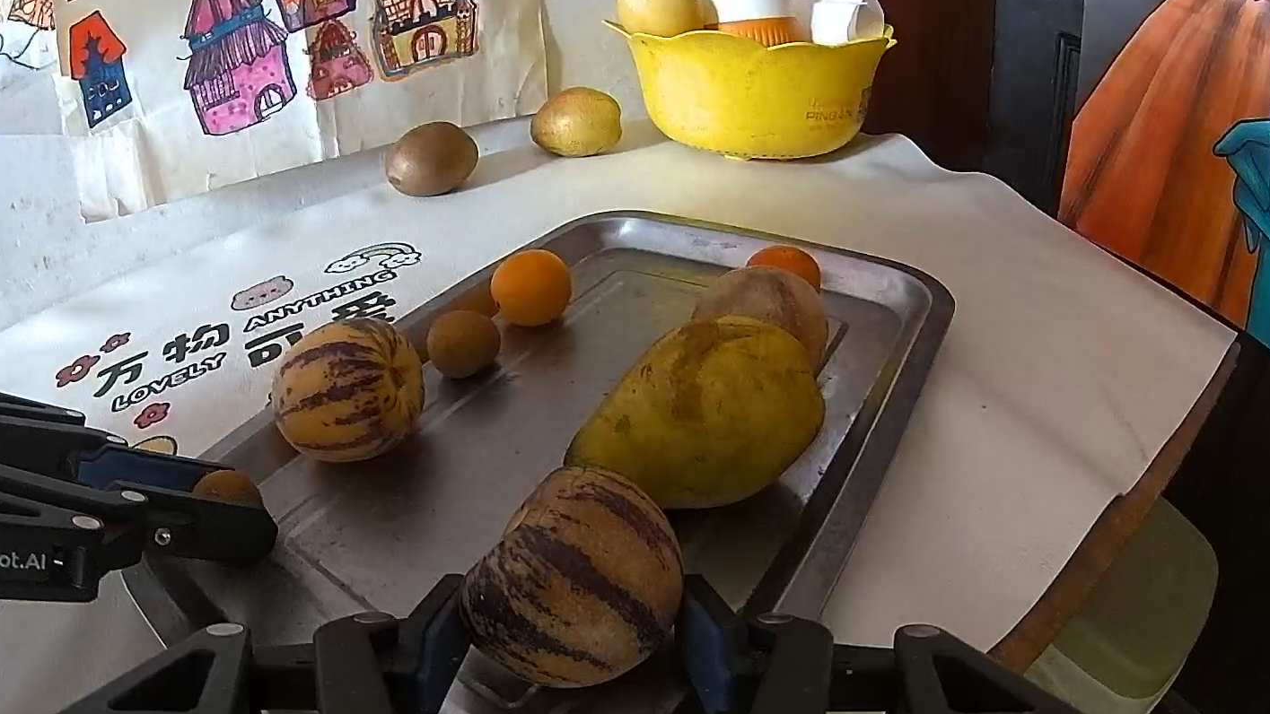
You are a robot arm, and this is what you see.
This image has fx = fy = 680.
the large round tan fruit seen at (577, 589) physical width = 4 cm
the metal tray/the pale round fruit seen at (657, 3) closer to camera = the metal tray
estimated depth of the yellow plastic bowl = 40 cm
